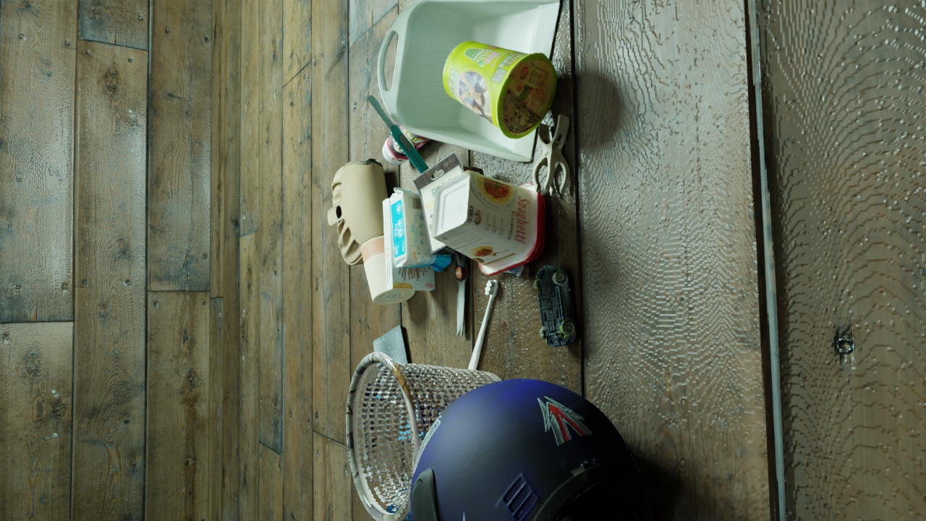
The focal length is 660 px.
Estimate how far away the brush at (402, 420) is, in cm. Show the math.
Edge pixels: (373, 400), (450, 400)
Actual size across the view ~ 13.8 cm
Size in pixels = 450 - 373 = 77 px
Distance from the camera = focal length * actual size / size in pixels = 660 * 13.8 / 77 = 118.3 cm
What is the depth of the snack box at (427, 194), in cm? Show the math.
Edge pixels: (470, 166), (431, 251)
Actual size across the view ~ 14.3 cm
Size in pixels = sqrt((470 - 431)**2 + (251 - 166)**2) = 94 px
Distance from the camera = focal length * actual size / size in pixels = 660 * 14.3 / 94 = 100.4 cm
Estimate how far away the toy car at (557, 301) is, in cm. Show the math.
Edge pixels: (549, 265), (560, 346)
Actual size across the view ~ 10.5 cm
Size in pixels = sqrt((560 - 549)**2 + (346 - 265)**2) = 82 px
Distance from the camera = focal length * actual size / size in pixels = 660 * 10.5 / 82 = 84.5 cm
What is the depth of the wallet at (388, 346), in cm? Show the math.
Edge pixels: (399, 325), (399, 363)
Actual size across the view ~ 7.3 cm
Size in pixels = 363 - 325 = 38 px
Distance from the camera = focal length * actual size / size in pixels = 660 * 7.3 / 38 = 126.8 cm
